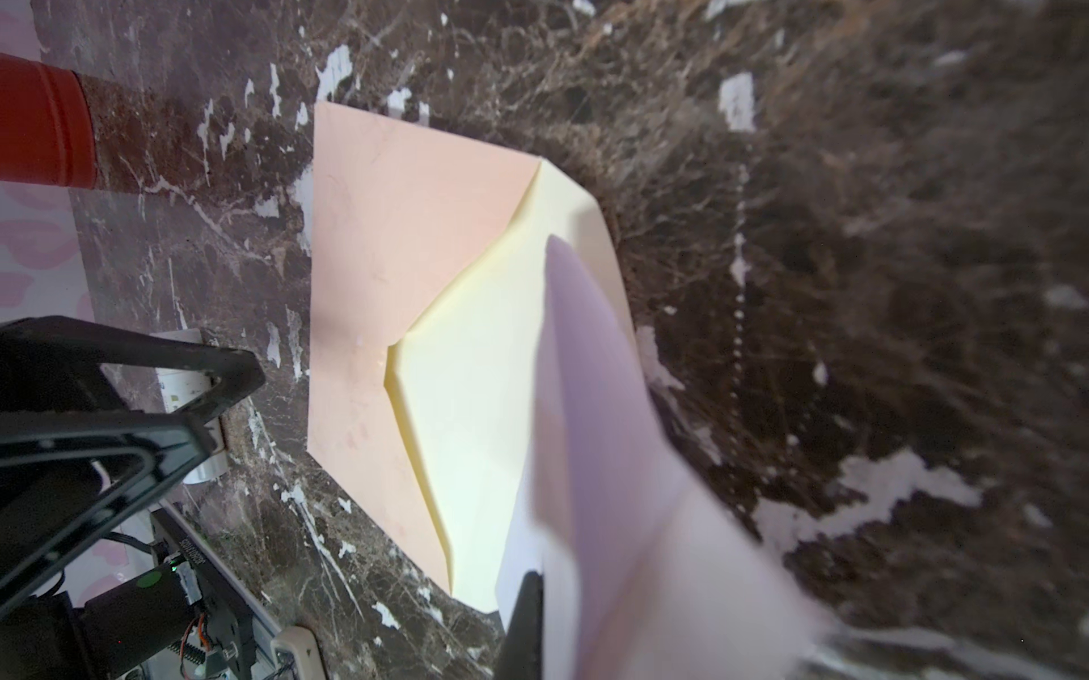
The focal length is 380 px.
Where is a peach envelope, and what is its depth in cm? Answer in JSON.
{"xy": [440, 211], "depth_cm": 12.9}
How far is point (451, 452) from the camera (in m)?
0.144
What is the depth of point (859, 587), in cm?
8.3
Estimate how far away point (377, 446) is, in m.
0.170
